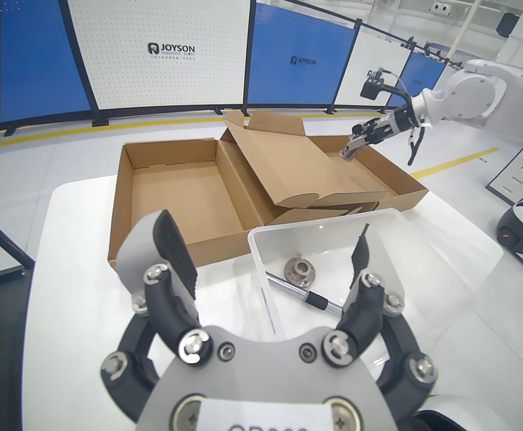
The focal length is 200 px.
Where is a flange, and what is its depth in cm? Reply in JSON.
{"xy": [301, 269], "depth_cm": 34.7}
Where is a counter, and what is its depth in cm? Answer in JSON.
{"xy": [73, 305], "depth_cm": 28.1}
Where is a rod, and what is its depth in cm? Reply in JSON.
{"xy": [304, 294], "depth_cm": 32.4}
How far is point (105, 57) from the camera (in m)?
1.379
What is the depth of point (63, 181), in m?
1.251
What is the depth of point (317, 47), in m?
1.976
